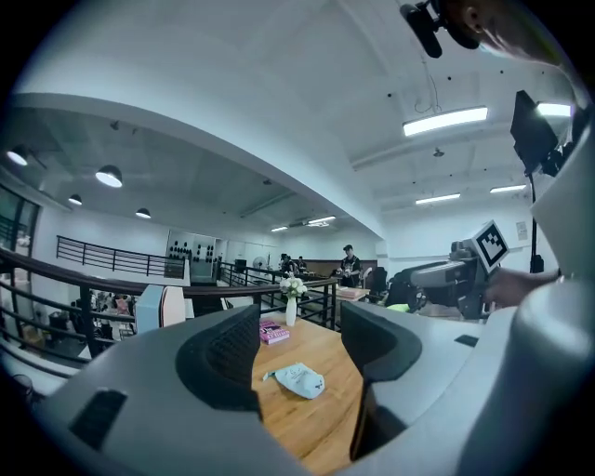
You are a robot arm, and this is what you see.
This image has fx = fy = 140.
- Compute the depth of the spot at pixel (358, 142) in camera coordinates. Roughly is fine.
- 2.5 metres
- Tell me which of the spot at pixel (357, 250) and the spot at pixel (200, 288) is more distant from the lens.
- The spot at pixel (357, 250)
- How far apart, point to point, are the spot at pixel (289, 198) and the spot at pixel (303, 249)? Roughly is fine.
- 2.7 metres
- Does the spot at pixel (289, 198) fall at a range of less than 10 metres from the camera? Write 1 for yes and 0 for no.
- 1
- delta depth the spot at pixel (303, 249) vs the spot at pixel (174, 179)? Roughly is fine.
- 3.1 metres
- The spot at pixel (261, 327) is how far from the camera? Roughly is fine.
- 0.8 metres
